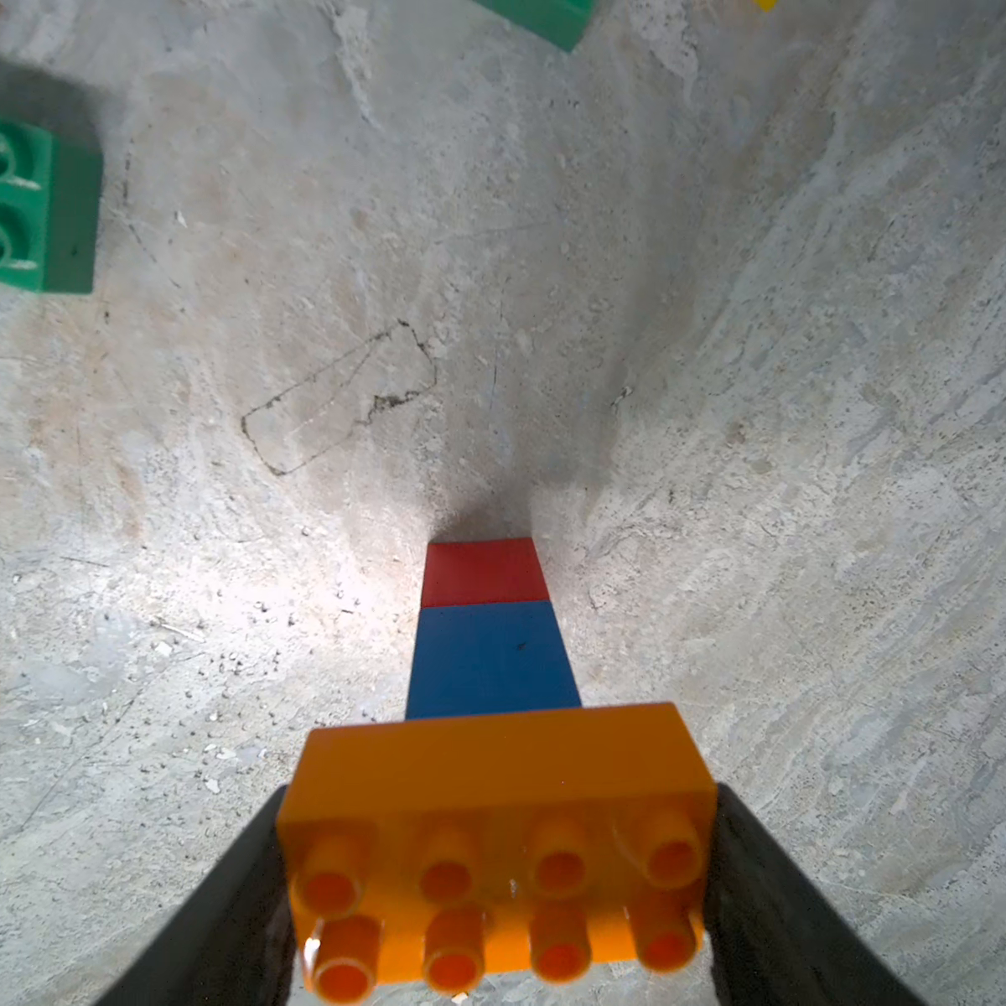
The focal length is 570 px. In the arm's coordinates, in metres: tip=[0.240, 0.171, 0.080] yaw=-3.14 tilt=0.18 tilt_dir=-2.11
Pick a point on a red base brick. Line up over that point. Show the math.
Red base brick: at (484, 569)
Going straight down, the gripper lands at: (497, 819)
Offset right in the picture ≈ 0.003 m
Offset up in the picture ≈ 0.013 m
Picture right, in the arm's axes = (cos(yaw), sin(yaw)) = (cos(-3.14), sin(-3.14)) = (-1.000, -0.002)
Picture up, in the arm's axes = (-sin(yaw), cos(yaw)) = (0.002, -1.000)
Move = offset right × picture right + offset up × picture up = 0.003 × (-1.000, -0.002) + 0.013 × (0.002, -1.000) = (-0.003, -0.013) m
New position = tip + move = (0.240, 0.171) + (-0.003, -0.013) = (0.237, 0.158) m
Length of the move = √((-0.003)² + (-0.013)²) = 0.013 m
Lined up to begin with (within 0.02 m)? 0.013 < 0.02, so yes
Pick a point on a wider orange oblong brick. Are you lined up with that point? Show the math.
Wider orange oblong brick: at (501, 765)
Going straight down, the gripper lands at: (497, 819)
Offset right in the picture ≈ 0.000 m
Offset up in the picture ≈ 0.015 m
Picture right, in the arm's axes = (cos(yaw), sin(yaw)) = (cos(-3.14), sin(-3.14)) = (-1.000, -0.002)
Picture up, in the arm's axes = (-sin(yaw), cos(yaw)) = (0.002, -1.000)
Move = offset right × picture right + offset up × picture up = 0.000 × (-1.000, -0.002) + 0.015 × (0.002, -1.000) = (0.000, -0.015) m
New position = tip + move = (0.240, 0.171) + (0.000, -0.015) = (0.240, 0.156) m
Length of the move = √(0.000² + (-0.015)²) = 0.015 m
Lined up (within 0.02 m)? 0.015 < 0.02, so yes
